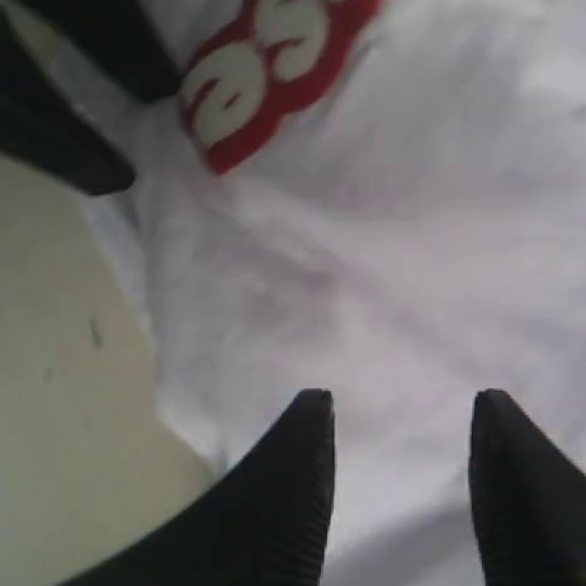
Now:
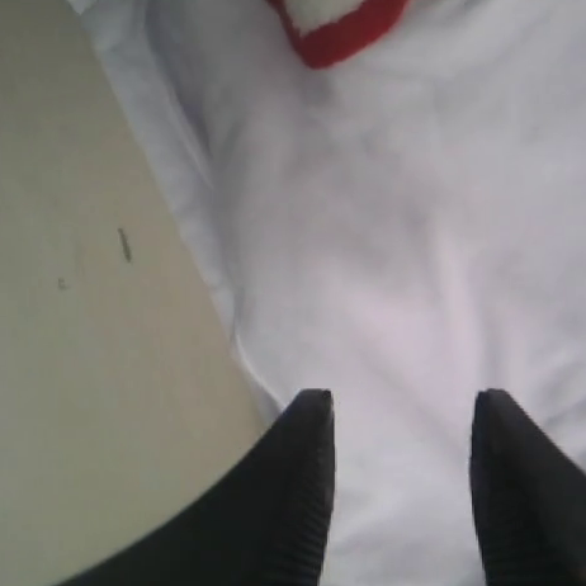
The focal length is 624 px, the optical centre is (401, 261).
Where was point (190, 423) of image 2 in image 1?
[148, 498]
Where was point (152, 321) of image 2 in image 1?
[114, 404]
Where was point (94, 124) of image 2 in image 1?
[67, 235]
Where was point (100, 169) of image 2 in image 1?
[72, 273]
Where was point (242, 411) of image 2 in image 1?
[191, 482]
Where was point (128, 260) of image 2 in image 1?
[98, 347]
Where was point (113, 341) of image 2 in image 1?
[82, 427]
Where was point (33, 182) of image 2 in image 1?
[19, 291]
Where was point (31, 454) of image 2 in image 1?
[17, 542]
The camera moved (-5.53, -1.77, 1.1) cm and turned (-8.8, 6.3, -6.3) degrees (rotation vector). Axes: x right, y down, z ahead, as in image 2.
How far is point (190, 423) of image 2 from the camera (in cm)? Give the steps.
Match in image 1: (148, 498)
Lens distortion: small
Without the rotation = (148, 498) rotated by (8.8, -6.3, 6.3) degrees = (57, 371)
Disparity in x = 57 - 190 = -133 px
Pixels from centre = 57 - 401 = -344 px
Depth = (focal length * move right - pixels from centre * move ahead) / disparity = (624 * (-5.53) - (-344) * 1.1) / (-133) = (-3450.72 - (-378.4)) / (-133) = -3072.32 / (-133) = 23.1 cm
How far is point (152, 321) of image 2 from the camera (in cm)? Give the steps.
Match in image 1: (114, 404)
Lens distortion: small
Without the rotation = (114, 404) rotated by (8.8, -6.3, 6.3) degrees = (23, 274)
Disparity in x = 23 - 152 = -129 px
Pixels from centre = 23 - 401 = -378 px
Depth = (focal length * move right - pixels from centre * move ahead) / disparity = (624 * (-5.53) - (-378) * 1.1) / (-129) = (-3450.72 - (-415.8)) / (-129) = -3034.92 / (-129) = 23.5 cm
